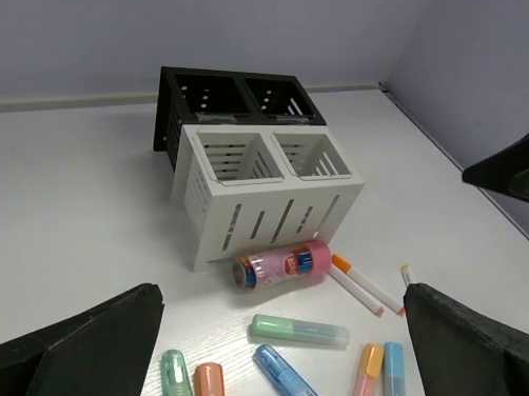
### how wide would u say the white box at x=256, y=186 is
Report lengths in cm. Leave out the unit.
14.4

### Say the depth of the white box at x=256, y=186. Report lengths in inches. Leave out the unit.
16.3

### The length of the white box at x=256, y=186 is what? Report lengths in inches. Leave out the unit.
9.0

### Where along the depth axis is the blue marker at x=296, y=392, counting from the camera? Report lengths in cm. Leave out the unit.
42.1

